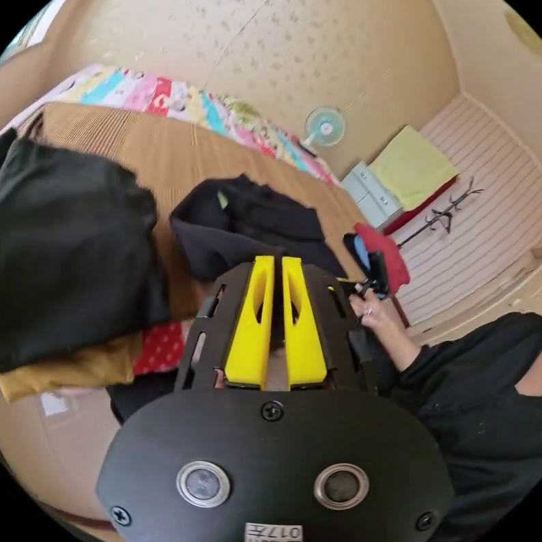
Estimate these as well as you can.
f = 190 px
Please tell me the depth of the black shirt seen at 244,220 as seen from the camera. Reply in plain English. About 536 millimeters.
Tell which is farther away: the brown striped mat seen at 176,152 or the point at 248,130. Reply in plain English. The point at 248,130 is the farther one.
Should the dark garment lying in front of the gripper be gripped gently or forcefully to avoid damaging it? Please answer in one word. Gently
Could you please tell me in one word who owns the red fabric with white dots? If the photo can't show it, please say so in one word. Unknown
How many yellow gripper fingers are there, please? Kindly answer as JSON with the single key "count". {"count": 2}
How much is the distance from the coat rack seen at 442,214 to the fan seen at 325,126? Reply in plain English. Roughly 1838 millimeters in a straight line.
